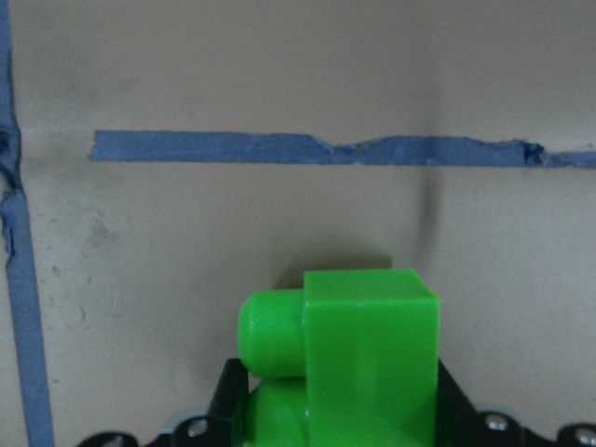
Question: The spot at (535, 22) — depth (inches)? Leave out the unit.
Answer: 5.6

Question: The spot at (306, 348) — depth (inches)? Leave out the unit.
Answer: 4.8

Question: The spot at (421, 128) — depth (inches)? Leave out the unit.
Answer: 5.8

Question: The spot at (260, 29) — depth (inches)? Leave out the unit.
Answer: 5.5

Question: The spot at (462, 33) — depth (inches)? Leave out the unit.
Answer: 5.6

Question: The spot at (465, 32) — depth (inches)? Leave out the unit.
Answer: 5.6

